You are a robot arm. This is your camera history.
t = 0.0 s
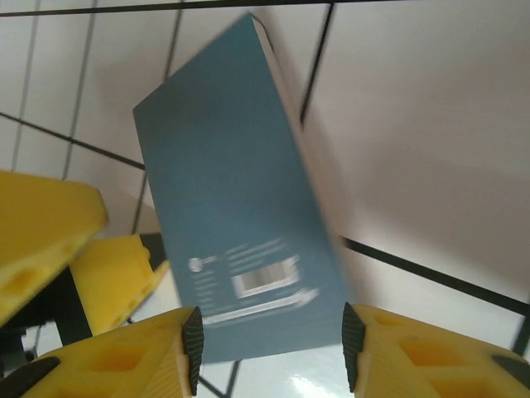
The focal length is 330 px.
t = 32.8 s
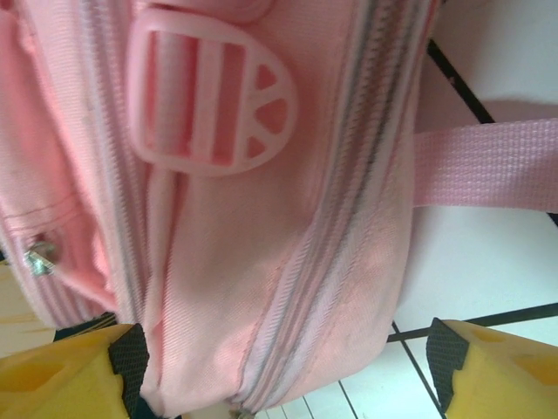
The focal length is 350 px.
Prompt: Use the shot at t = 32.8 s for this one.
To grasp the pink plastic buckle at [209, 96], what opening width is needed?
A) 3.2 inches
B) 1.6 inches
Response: B) 1.6 inches

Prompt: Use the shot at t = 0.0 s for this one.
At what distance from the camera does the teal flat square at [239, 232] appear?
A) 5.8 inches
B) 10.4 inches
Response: A) 5.8 inches

